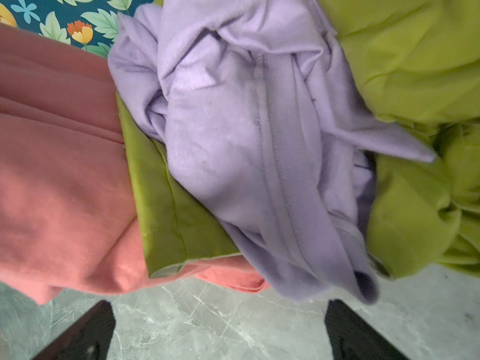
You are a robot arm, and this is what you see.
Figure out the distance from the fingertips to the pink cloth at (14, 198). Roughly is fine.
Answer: The pink cloth at (14, 198) is 104 millimeters away.
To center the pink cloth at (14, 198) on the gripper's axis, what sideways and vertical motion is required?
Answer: The gripper should go 93 millimeters to the left and 38 millimeters up.
